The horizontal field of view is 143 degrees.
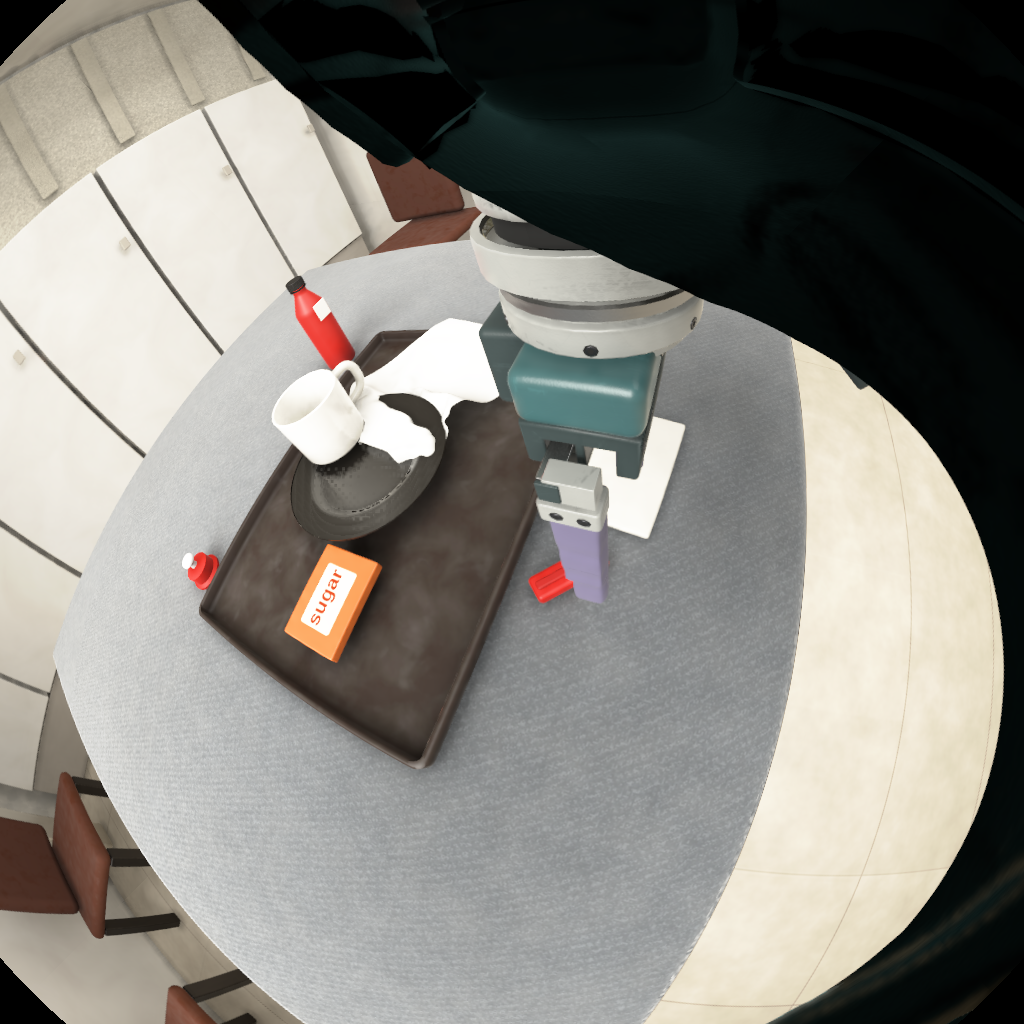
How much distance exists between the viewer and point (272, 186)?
152.9 centimetres

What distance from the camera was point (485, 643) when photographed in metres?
0.333

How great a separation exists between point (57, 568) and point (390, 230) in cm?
292.6

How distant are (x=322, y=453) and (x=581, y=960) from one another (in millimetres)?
543

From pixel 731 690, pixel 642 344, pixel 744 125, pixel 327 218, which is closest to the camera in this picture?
pixel 744 125

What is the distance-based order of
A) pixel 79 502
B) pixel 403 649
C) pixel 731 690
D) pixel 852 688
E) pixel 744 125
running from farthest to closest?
pixel 79 502, pixel 852 688, pixel 403 649, pixel 731 690, pixel 744 125

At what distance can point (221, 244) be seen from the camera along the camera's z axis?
1.432 meters

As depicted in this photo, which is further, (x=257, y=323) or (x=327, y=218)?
(x=327, y=218)

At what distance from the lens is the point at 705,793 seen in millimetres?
231

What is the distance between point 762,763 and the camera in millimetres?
231

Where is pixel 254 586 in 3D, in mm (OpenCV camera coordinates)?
(-306, 88, 415)

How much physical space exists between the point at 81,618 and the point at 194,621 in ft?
1.622

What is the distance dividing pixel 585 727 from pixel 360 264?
3.575 ft

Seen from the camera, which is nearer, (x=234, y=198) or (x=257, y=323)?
(x=257, y=323)

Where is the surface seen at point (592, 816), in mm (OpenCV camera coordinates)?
(60, 228, 243)

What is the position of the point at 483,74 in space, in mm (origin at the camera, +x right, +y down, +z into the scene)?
(-5, -79, 43)

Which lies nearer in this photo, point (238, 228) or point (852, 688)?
point (852, 688)

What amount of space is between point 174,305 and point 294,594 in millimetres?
2022

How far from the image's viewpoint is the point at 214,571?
0.442 meters

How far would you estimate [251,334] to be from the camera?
83.5cm

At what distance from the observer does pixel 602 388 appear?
0.099 meters

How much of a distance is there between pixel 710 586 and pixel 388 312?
683 mm

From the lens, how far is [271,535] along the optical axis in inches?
17.63
